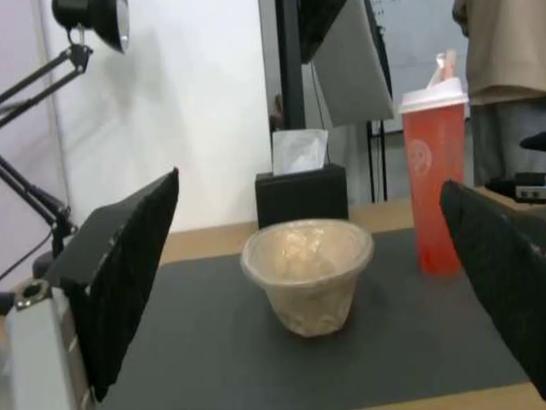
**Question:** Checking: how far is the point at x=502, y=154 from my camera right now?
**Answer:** Close to 117.7 cm.

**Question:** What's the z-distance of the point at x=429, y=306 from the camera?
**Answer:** Looks like 39.0 cm.

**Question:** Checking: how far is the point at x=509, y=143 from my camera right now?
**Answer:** It's roughly 110.8 cm from the lens.

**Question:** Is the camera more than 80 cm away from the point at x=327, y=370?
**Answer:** no

